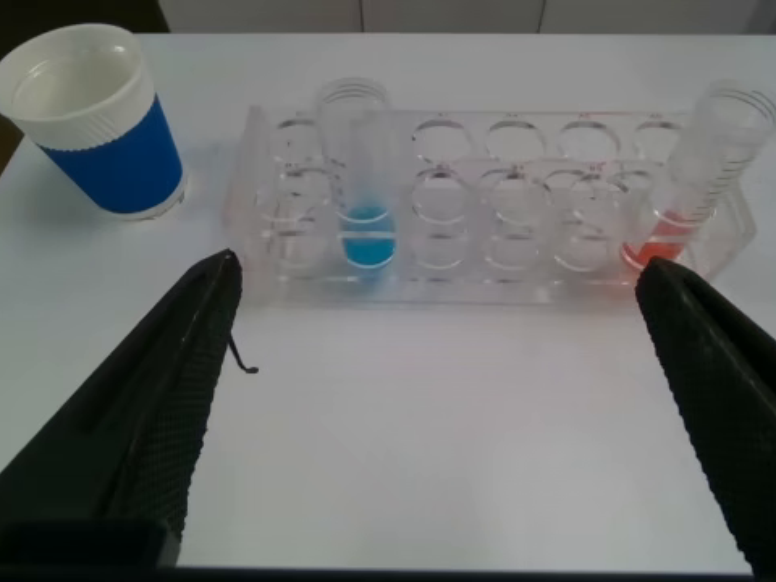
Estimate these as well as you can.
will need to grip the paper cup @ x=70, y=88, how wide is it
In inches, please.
roughly 2.7 in
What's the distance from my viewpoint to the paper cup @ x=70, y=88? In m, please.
It's 0.273 m away.
